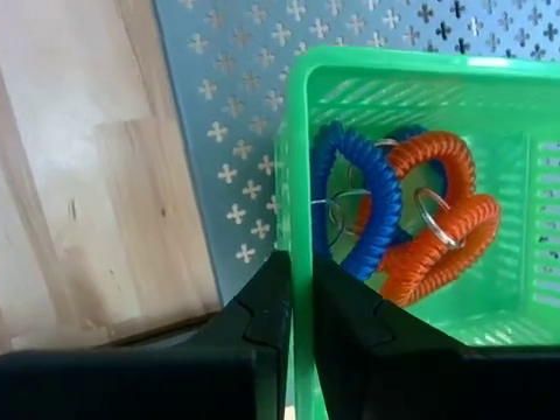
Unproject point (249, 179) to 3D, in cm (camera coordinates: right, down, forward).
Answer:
(-1.2, -1.2, 15.1)

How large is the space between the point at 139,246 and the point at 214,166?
0.150 m

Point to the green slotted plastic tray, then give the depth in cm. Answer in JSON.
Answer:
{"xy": [516, 251], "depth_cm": 20.2}

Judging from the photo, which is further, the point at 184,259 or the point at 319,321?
the point at 184,259

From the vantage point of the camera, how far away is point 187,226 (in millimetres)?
277

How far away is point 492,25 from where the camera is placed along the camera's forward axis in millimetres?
170

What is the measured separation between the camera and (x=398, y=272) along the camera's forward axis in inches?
6.00

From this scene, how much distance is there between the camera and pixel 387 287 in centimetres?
15.4

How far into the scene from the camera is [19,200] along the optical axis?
0.802 ft

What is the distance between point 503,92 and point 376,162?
4.5 cm

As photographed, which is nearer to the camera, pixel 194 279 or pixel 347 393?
pixel 347 393

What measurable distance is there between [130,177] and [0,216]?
8.6 centimetres

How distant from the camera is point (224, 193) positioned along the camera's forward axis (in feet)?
0.489

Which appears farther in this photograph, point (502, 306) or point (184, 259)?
point (184, 259)

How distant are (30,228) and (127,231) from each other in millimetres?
62

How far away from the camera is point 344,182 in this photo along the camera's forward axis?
16.2 centimetres

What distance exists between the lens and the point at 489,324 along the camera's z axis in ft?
0.654

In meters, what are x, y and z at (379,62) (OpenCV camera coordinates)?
(0.024, -0.036, 0.093)
